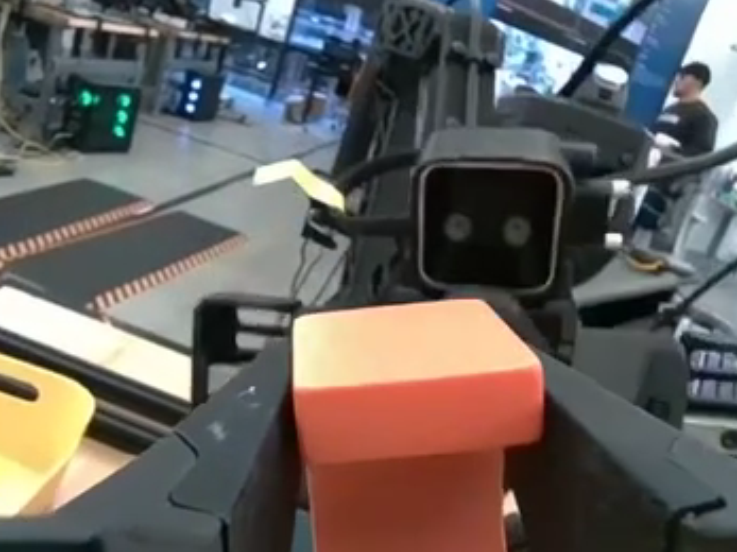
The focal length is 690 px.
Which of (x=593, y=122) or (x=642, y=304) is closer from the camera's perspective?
(x=593, y=122)

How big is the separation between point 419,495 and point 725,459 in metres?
0.04

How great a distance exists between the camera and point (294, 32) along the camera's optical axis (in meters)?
5.57

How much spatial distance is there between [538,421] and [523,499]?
0.01m

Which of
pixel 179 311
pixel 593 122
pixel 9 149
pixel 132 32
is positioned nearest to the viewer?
pixel 593 122

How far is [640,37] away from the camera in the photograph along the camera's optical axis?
1231 mm

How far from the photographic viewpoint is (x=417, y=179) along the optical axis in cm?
21.2

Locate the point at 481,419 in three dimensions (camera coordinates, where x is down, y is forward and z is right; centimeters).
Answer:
(1.7, 8.2, 1.3)

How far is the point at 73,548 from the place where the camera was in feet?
0.11

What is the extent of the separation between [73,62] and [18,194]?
5.055 feet

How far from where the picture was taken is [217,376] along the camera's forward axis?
0.740ft

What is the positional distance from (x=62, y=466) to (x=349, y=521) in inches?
15.85

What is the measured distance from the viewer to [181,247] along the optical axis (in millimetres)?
3365

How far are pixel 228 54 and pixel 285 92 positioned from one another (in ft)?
1.87

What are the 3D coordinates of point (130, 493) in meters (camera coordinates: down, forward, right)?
(0.020, 0.061, -0.021)

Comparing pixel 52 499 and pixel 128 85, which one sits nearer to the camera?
pixel 52 499

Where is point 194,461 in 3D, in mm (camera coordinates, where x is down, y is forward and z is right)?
(18, 67, -17)

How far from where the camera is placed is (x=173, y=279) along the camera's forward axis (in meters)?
2.99

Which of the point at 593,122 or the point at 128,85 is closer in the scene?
the point at 593,122

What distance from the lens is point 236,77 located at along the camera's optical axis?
18.704 ft

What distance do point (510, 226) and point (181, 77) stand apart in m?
5.83

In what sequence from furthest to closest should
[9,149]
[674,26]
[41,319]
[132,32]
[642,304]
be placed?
[132,32], [9,149], [674,26], [642,304], [41,319]

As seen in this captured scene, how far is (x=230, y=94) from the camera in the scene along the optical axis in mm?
5739
